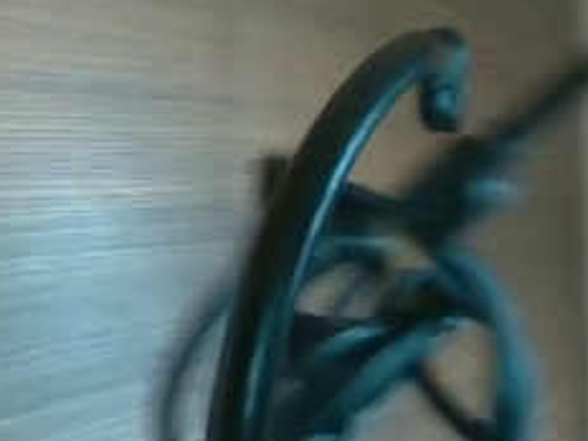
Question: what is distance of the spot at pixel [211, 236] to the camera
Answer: Around 16.7 in.

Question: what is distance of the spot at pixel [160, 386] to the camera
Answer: Around 15.5 in.

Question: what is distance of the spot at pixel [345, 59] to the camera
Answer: Around 20.7 in.

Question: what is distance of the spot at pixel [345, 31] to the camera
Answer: Around 20.7 in.

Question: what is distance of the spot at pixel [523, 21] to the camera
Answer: Around 29.9 in.

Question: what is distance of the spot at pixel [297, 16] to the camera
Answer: Around 19.1 in.

